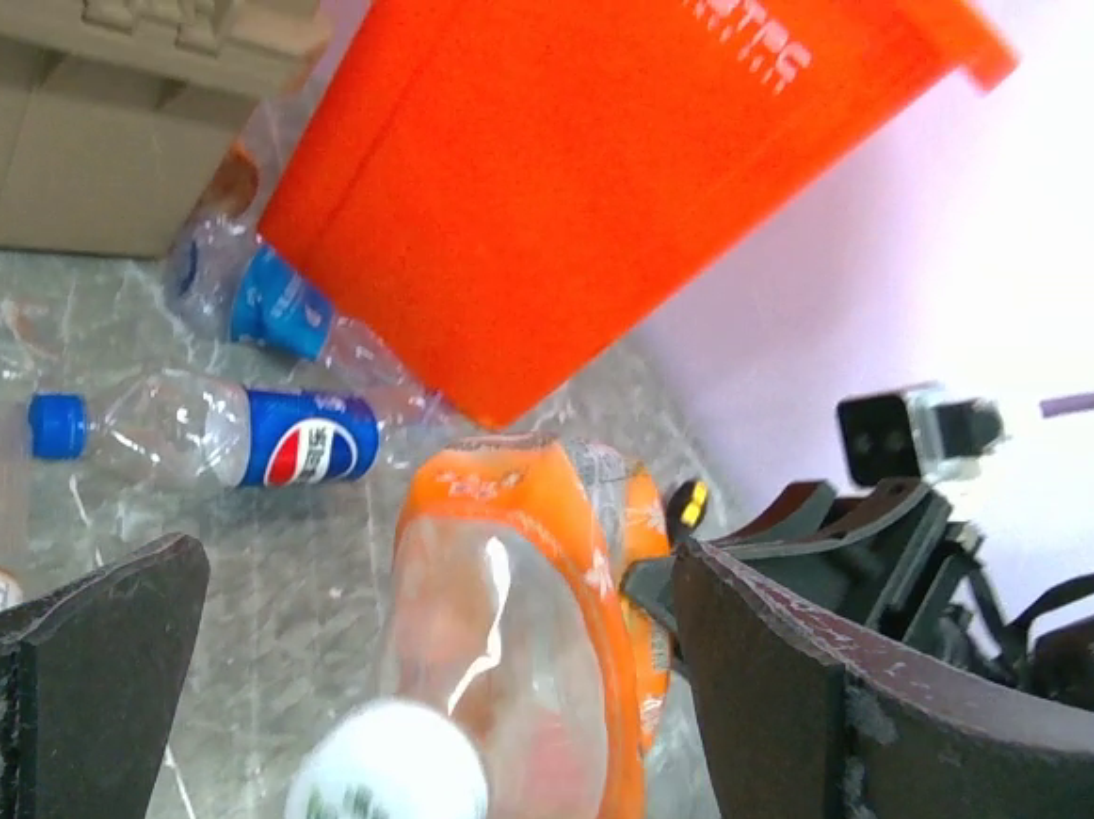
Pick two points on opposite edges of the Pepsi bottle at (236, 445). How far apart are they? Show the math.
Actual size ~ 5.3 cm
Opposite edges: (233, 487), (242, 384)
Size in pixels = sqrt((242 - 233)**2 + (487 - 384)**2) = 103 px
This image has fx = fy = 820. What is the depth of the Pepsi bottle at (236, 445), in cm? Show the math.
Distance from the camera = focal length * actual size / size in pixels = 820 * 5.3 / 103 = 42.2 cm
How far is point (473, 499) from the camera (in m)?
0.175
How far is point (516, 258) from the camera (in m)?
0.502
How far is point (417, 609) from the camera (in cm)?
16.7
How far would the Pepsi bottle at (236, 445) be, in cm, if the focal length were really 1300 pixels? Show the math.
Distance from the camera = focal length * actual size / size in pixels = 1300 * 5.3 / 103 = 66.9 cm
